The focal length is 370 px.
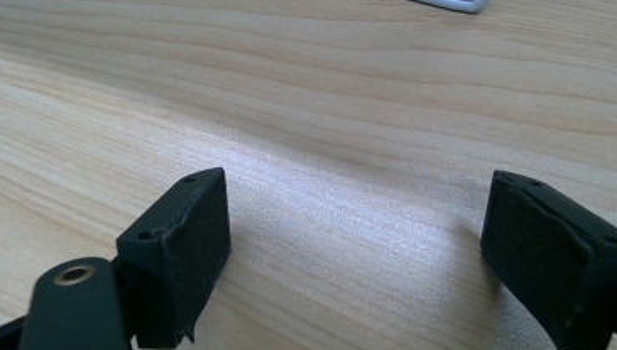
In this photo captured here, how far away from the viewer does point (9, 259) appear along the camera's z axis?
10.7 cm

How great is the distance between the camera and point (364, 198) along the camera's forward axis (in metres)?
0.112

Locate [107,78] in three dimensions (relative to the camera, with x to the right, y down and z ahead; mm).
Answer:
(-74, -35, 138)

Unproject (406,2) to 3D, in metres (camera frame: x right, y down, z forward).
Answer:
(0.041, -0.072, 0.153)

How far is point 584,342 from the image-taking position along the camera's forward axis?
0.063m

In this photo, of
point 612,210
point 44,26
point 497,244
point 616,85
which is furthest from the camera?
point 44,26

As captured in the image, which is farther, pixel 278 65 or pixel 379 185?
pixel 278 65

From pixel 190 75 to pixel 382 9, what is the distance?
0.269ft

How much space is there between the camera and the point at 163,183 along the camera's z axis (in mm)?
117

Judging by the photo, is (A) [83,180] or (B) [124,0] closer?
(A) [83,180]

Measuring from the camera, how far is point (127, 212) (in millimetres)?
113

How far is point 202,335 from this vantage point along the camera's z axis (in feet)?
0.312

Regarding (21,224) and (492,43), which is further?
(492,43)

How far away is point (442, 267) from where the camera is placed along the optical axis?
101 mm

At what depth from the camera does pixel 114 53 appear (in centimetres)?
14.4

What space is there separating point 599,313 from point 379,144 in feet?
0.245

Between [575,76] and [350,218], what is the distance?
103 millimetres

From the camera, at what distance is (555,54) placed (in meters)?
0.138

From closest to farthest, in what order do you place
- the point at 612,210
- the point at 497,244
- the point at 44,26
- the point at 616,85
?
the point at 497,244, the point at 612,210, the point at 616,85, the point at 44,26

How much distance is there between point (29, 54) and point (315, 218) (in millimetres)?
129

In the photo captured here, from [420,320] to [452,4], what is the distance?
0.404 feet

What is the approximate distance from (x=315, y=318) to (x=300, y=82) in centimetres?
8.2

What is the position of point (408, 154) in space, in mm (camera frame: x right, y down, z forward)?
(33, -7, 119)
